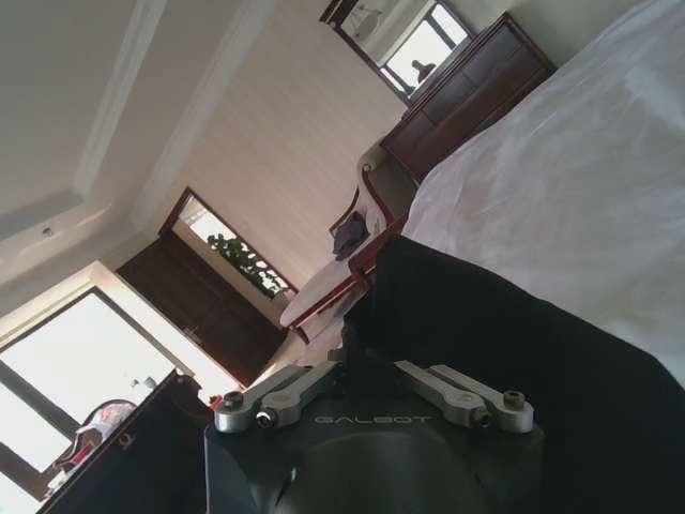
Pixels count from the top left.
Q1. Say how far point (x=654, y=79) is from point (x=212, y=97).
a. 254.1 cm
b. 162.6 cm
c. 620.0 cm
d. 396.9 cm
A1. d

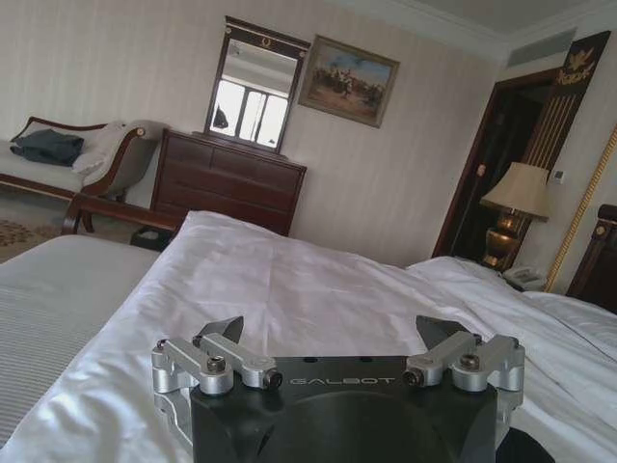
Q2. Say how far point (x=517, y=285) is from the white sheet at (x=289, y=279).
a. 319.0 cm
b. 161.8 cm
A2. b

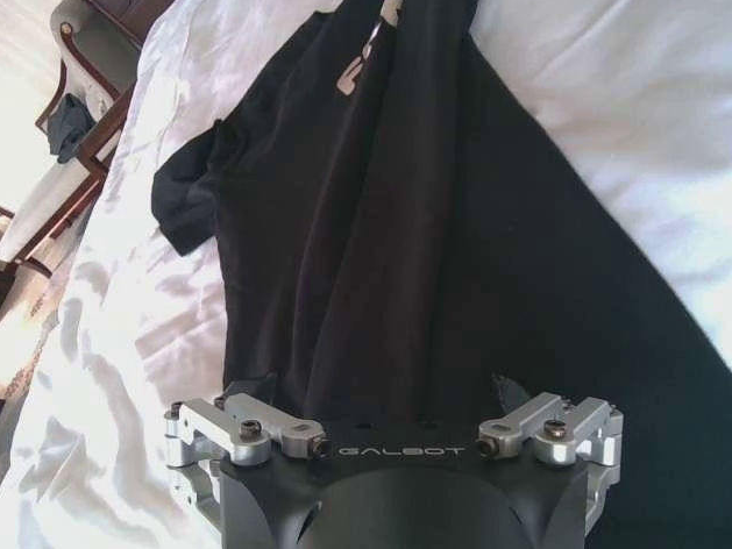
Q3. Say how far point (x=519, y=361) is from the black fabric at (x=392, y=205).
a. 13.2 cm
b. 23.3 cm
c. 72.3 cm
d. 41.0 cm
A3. a

